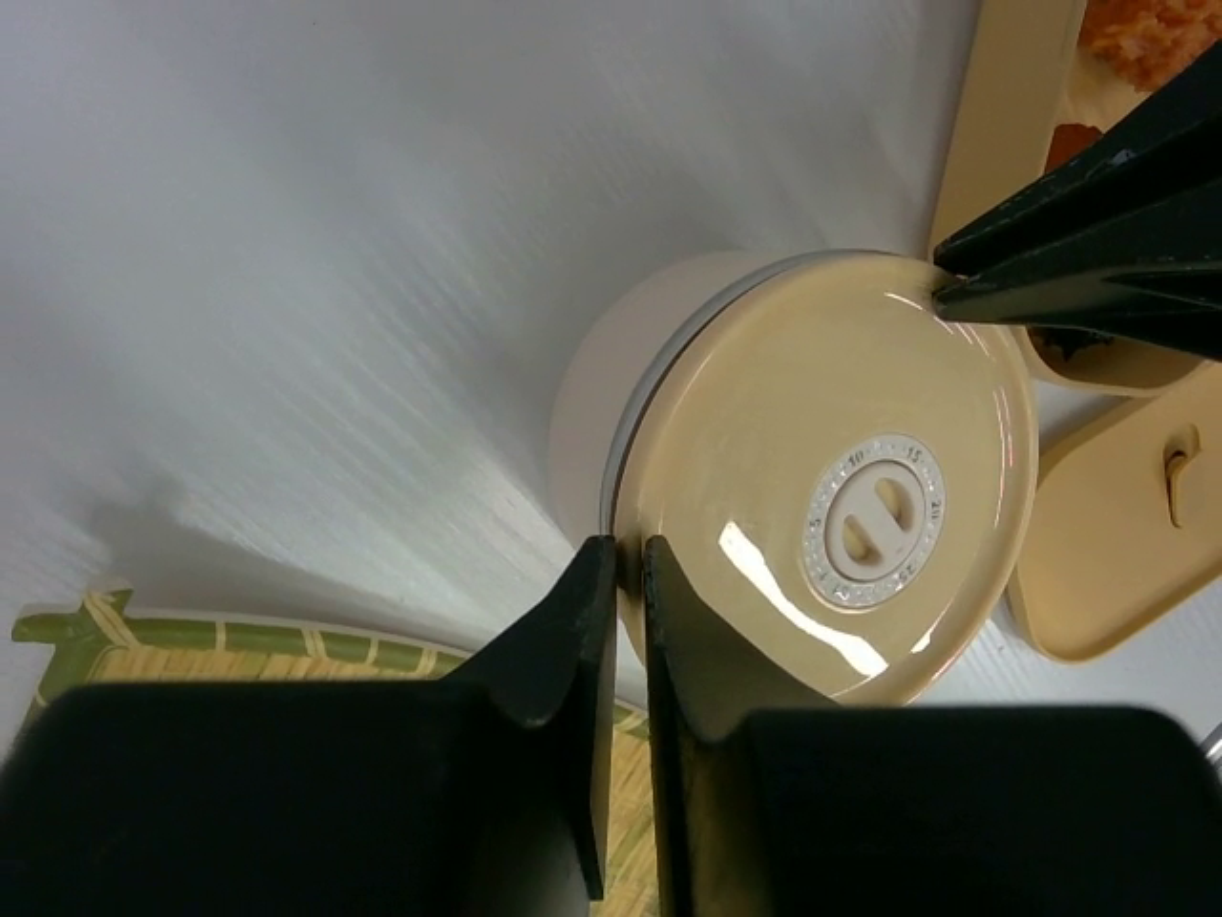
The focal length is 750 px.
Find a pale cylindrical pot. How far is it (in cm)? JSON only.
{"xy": [592, 383], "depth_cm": 20.7}
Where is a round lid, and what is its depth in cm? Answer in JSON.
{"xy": [841, 497], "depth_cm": 17.0}
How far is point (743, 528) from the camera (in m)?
0.162
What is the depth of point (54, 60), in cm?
15.7
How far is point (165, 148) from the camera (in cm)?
16.8
